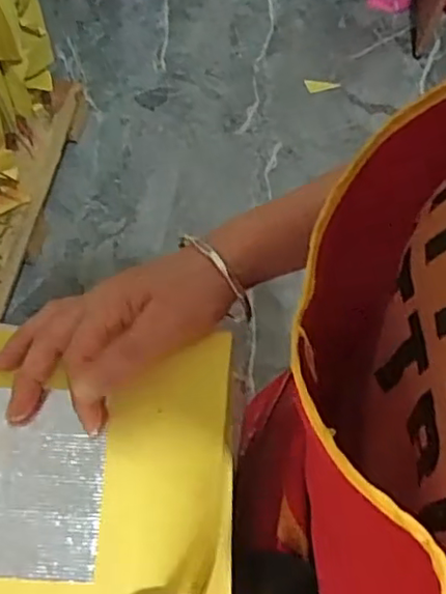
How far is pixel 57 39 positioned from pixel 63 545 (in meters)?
1.622

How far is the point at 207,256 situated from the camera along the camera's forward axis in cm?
35.8

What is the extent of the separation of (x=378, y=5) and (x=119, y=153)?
0.885 meters

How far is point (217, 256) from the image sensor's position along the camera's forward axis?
0.357 meters

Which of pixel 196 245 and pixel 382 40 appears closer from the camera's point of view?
pixel 196 245

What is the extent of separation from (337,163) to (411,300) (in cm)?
139.8

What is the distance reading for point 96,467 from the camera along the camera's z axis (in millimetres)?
342

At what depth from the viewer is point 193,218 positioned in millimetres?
1468

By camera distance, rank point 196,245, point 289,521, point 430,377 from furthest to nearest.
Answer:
point 196,245
point 289,521
point 430,377

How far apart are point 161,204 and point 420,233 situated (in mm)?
1344

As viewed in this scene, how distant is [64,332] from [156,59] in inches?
58.83

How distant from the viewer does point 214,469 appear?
32.6cm

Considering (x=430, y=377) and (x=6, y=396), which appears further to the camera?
(x=6, y=396)

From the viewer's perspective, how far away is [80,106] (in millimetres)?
1527

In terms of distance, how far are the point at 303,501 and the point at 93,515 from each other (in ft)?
0.337

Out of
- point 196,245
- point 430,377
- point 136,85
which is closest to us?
point 430,377

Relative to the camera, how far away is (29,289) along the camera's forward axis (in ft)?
4.630

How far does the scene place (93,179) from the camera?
1.508m

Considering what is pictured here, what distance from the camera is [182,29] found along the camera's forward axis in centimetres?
177.4

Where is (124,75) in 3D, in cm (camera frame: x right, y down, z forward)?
(-25.3, -56.7, 163.3)

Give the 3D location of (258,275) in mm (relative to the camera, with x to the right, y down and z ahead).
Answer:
(19, -13, 377)

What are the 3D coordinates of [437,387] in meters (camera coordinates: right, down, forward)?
(0.056, 0.023, 0.183)
